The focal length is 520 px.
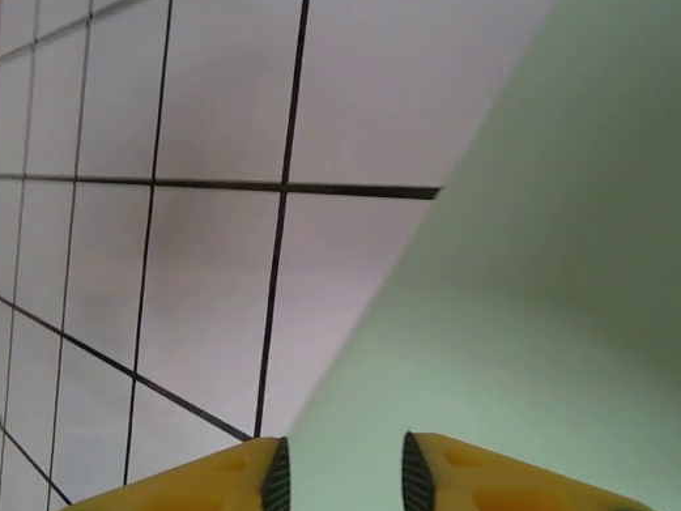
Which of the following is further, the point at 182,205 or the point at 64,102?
the point at 64,102

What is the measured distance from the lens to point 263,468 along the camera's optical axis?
7.5 cm

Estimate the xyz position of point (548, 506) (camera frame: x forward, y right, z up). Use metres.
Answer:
(0.066, 0.027, -0.033)

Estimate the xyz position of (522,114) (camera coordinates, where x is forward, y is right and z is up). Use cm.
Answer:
(13.5, 4.7, 3.7)

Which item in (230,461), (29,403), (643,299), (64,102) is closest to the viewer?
(230,461)

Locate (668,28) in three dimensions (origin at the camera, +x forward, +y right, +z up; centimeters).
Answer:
(11.4, 7.2, 5.0)

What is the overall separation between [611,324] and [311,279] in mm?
97

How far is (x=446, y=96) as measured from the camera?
0.151 metres

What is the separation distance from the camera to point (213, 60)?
23.0 cm

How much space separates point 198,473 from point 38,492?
360 mm

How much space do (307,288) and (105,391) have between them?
17.2 cm

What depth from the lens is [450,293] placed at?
0.479 feet

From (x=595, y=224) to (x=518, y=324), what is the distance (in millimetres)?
31

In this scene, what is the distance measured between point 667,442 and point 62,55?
1.303ft

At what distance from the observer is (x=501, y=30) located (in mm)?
140

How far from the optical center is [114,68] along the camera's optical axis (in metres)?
0.297

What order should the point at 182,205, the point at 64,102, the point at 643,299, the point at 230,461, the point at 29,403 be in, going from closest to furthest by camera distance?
the point at 230,461
the point at 643,299
the point at 182,205
the point at 64,102
the point at 29,403

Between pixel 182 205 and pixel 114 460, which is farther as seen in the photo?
pixel 114 460

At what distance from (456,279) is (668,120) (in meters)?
0.062

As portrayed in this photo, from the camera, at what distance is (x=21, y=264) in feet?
1.278

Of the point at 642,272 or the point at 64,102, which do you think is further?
the point at 64,102

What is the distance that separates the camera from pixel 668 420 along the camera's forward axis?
0.110 metres

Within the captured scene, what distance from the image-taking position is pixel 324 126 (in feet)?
0.599
